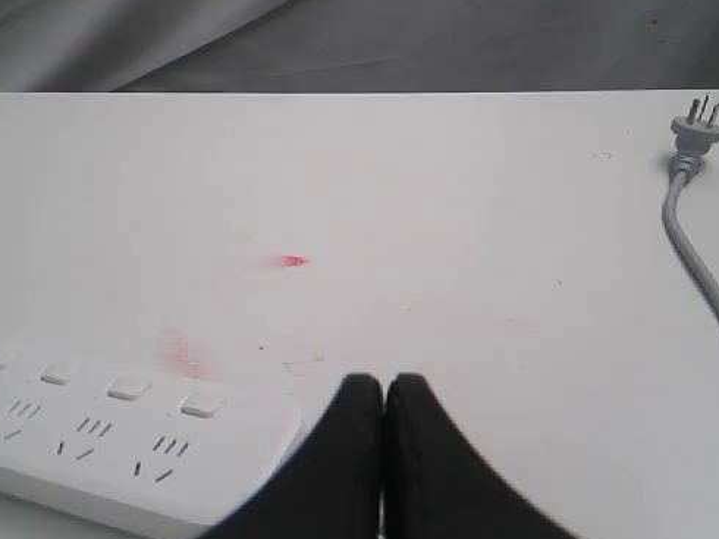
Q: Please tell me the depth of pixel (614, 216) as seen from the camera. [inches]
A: 19.0 in.
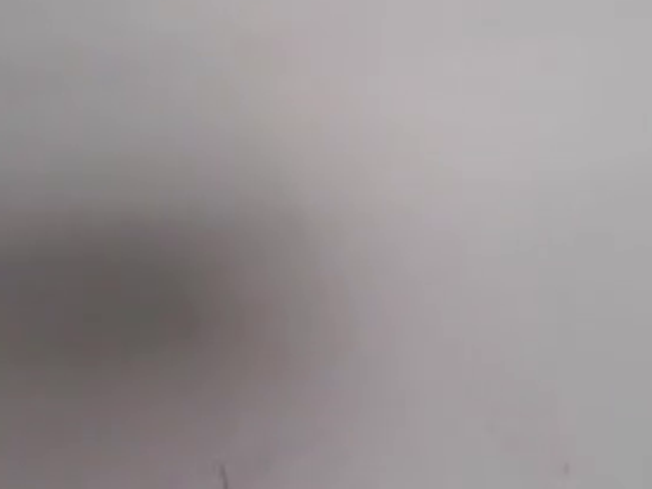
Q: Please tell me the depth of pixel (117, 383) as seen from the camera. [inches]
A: 6.6 in.
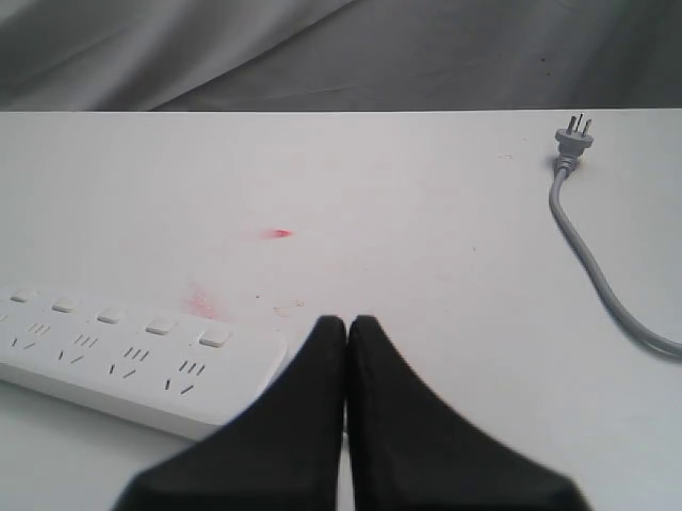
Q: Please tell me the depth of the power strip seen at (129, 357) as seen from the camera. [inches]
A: 12.9 in.
